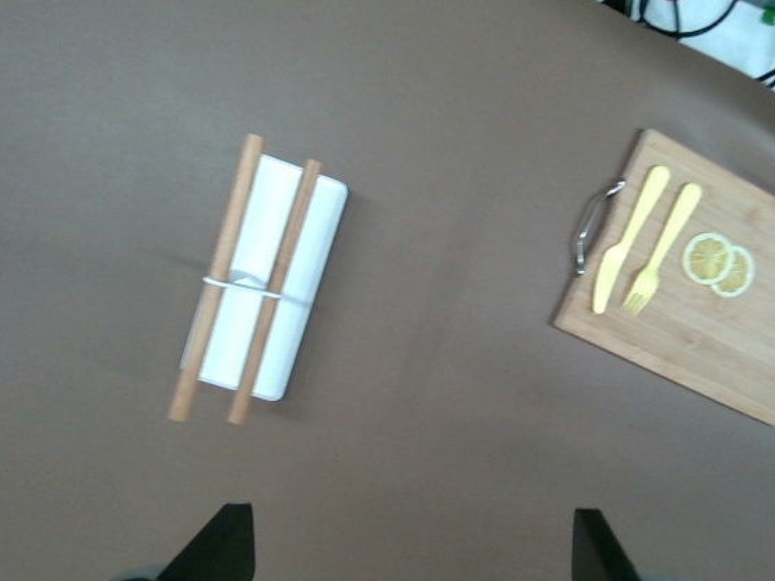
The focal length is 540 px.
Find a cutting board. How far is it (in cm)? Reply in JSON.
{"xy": [749, 349], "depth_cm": 64.3}
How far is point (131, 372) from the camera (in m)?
0.556
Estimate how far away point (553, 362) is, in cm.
62.2
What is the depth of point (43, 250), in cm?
52.8
